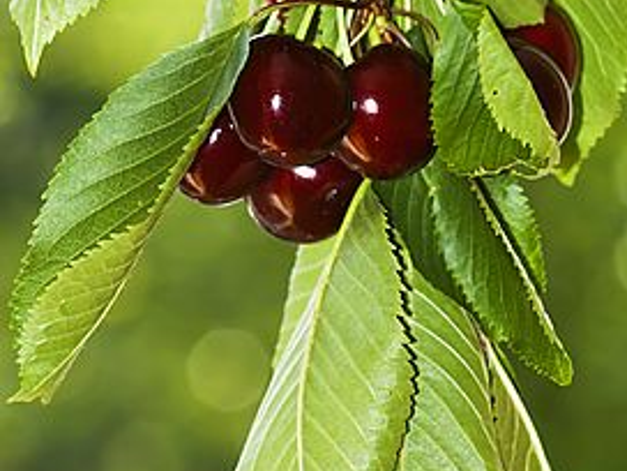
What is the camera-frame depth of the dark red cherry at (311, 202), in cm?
99.6
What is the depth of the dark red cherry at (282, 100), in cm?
96.9
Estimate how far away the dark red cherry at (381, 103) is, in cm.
97.8
